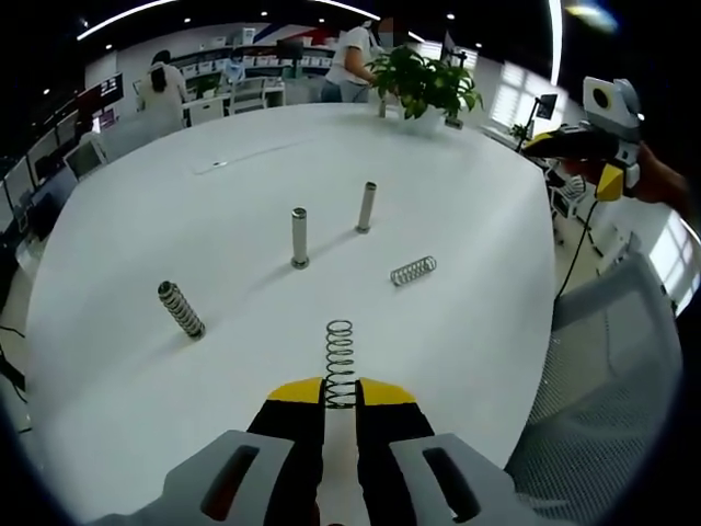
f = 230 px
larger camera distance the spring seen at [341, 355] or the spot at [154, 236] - The spot at [154, 236]
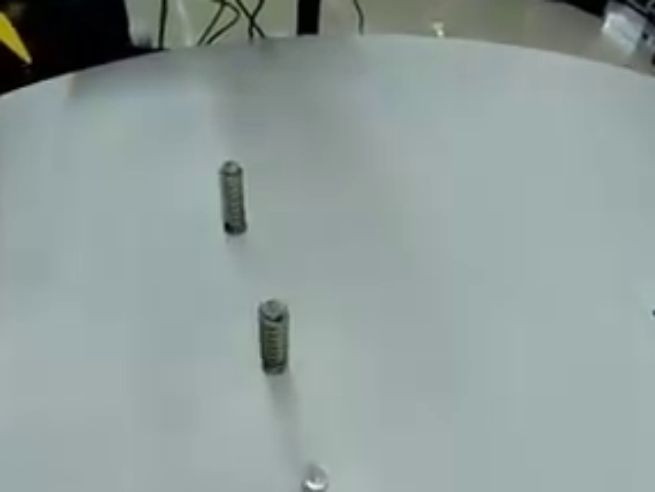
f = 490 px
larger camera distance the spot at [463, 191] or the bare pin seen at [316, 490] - The spot at [463, 191]
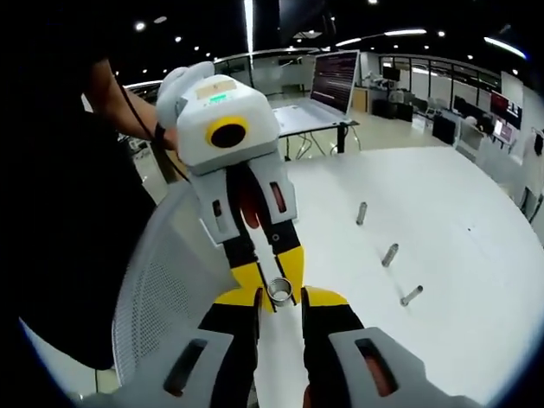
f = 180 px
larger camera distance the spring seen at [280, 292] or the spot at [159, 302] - The spot at [159, 302]
